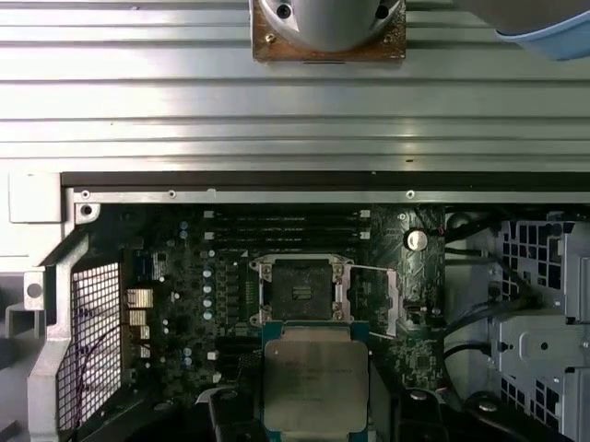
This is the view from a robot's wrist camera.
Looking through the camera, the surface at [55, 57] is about 378 mm away.
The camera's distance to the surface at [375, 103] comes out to 385 mm.
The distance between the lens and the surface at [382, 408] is 125 mm.
